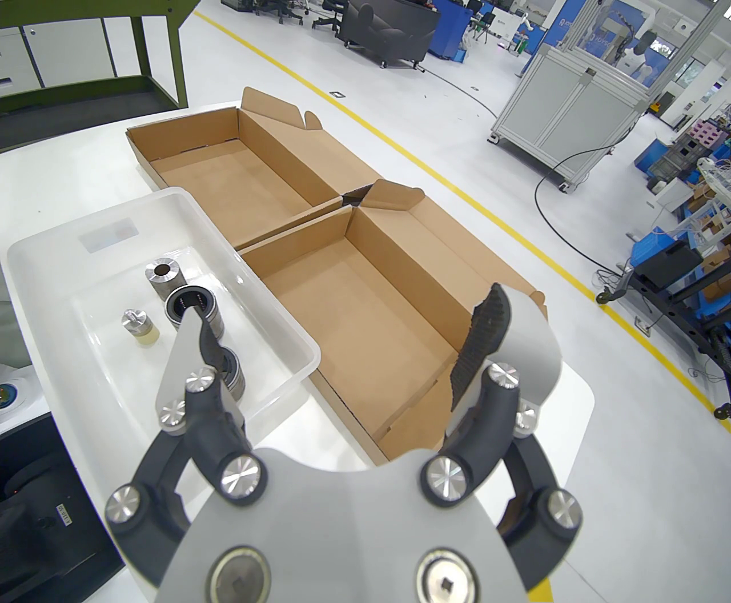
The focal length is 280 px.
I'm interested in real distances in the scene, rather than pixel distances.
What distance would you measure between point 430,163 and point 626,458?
2.04m

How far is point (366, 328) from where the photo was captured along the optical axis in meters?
0.41

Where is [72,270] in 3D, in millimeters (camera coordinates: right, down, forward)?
(-354, -24, 321)

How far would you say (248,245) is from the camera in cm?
37.7

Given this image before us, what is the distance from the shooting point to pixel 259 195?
0.51 meters

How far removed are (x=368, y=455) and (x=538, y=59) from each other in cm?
315.9

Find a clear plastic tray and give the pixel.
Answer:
(228, 270)

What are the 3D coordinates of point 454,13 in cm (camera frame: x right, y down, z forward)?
(140.9, -396.1, 362.4)

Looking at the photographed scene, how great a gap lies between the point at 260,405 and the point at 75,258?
297mm

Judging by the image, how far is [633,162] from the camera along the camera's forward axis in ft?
12.63

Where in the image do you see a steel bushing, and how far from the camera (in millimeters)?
(163, 277), 332 millimeters

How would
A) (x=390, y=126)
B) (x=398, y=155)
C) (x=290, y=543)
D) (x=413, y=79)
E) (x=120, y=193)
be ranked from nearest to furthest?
1. (x=290, y=543)
2. (x=120, y=193)
3. (x=398, y=155)
4. (x=390, y=126)
5. (x=413, y=79)

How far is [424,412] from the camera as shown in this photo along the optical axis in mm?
338

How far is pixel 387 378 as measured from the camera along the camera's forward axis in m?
0.38

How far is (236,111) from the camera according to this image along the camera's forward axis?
1.785ft

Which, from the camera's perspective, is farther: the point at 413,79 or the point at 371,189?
the point at 413,79

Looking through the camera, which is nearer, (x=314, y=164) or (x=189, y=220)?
(x=189, y=220)

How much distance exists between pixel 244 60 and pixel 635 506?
3782 millimetres

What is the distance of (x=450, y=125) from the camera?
8.533 feet
